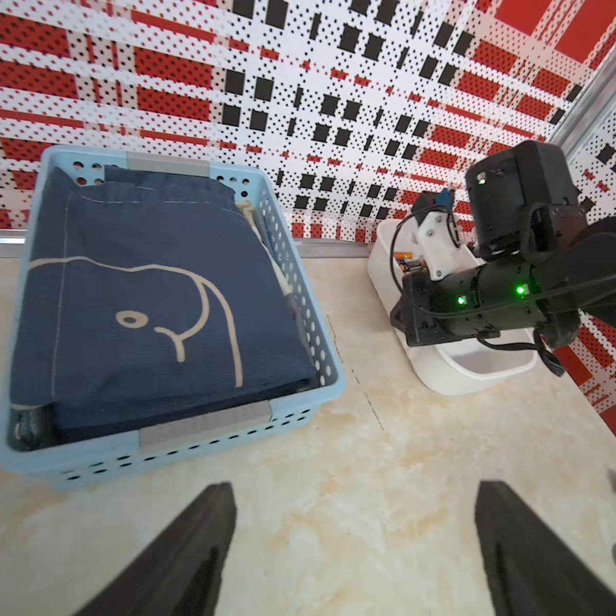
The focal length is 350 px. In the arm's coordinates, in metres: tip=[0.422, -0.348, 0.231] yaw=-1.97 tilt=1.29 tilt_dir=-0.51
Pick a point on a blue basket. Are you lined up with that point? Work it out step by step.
Blue basket: pixel (49, 463)
Going straight down, the gripper lands at: (243, 612)
Offset right in the picture: about -0.123 m
Offset up in the picture: about 0.045 m
Picture right, in the arm's axes = (cos(yaw), sin(yaw)) = (cos(-1.97), sin(-1.97)) = (-0.389, -0.921)
Picture up, in the arm's axes = (-sin(yaw), cos(yaw)) = (0.921, -0.389)
Move = offset right * picture right + offset up * picture up = -0.123 * (-0.389, -0.921) + 0.045 * (0.921, -0.389) = (0.089, 0.096) m
Target = tip + move = (0.422, -0.348) + (0.089, 0.096) = (0.511, -0.252) m
Distance to move = sqrt(0.089^2 + 0.096^2) = 0.131 m
Lined up (within 0.02 m)? 0.131 >= 0.02, so no
